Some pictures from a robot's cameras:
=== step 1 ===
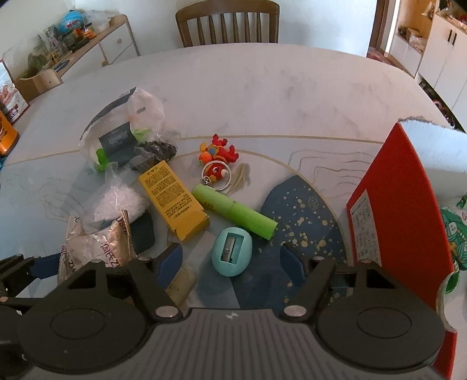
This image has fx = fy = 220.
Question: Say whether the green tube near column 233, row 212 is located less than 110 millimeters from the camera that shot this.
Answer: No.

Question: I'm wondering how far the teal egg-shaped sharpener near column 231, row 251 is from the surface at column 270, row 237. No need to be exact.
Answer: Approximately 35 millimeters.

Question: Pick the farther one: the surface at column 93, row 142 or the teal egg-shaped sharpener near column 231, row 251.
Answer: The surface at column 93, row 142.

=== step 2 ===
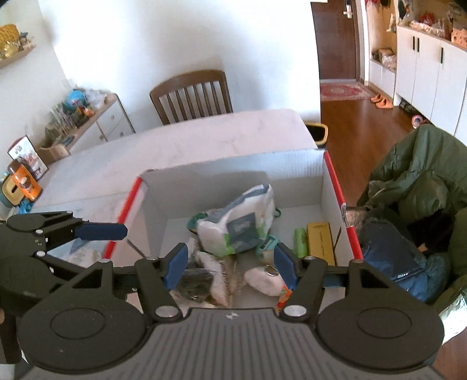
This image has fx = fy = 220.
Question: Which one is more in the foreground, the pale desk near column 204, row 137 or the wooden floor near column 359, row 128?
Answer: The pale desk.

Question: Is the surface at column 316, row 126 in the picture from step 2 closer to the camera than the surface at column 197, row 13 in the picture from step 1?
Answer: No.

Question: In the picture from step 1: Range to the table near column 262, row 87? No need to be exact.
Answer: Approximately 294 millimeters.

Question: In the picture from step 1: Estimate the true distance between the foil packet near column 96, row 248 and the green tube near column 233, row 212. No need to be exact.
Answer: Approximately 116 millimeters.

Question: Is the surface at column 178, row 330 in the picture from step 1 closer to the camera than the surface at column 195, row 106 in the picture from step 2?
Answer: Yes.

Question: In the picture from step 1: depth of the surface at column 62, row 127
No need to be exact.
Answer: Approximately 321 millimeters.

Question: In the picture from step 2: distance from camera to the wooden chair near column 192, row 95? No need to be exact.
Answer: Approximately 1162 millimeters.

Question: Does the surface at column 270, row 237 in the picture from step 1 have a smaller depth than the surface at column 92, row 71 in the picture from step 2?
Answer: Yes.

